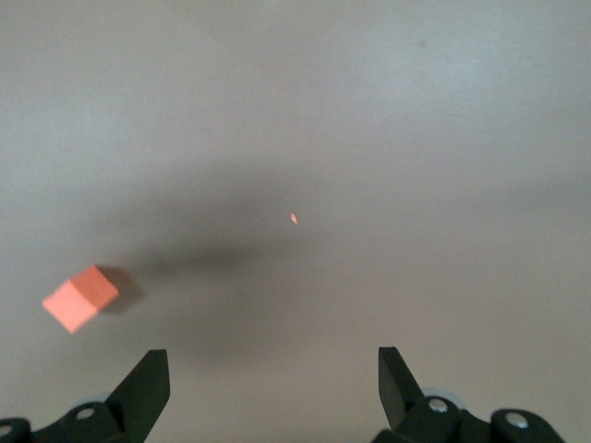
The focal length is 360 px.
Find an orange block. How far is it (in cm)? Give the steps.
Position in the image: (87, 293)
Opposite edges: (66, 281), (94, 315)
Size in the image = sqrt((94 - 66)^2 + (315 - 281)^2) = 44 px
True size: about 6.6 cm
Depth = focal length * true size / size in the image = 360 * 6.6 / 44 = 54.0 cm
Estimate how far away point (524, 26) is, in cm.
43.7
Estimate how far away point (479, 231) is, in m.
0.516
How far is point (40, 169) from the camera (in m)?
0.538
